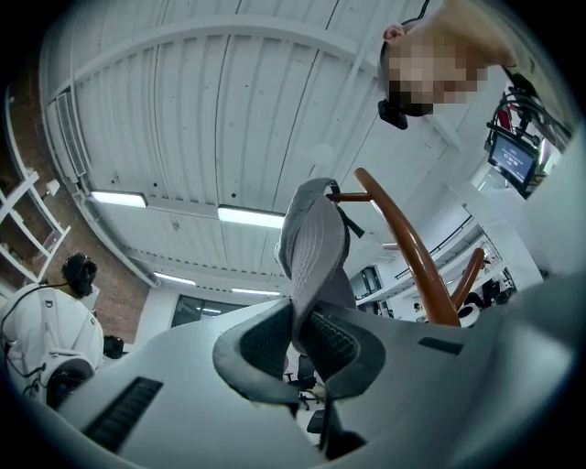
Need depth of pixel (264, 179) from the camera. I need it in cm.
Around 148.3 cm.

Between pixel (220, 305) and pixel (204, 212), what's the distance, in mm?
~4022 mm

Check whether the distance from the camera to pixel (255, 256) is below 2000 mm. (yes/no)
No.

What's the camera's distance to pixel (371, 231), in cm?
222.0 cm or so.

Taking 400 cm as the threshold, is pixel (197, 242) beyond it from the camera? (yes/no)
No.

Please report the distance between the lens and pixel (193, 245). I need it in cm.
About 234.3 cm from the camera.

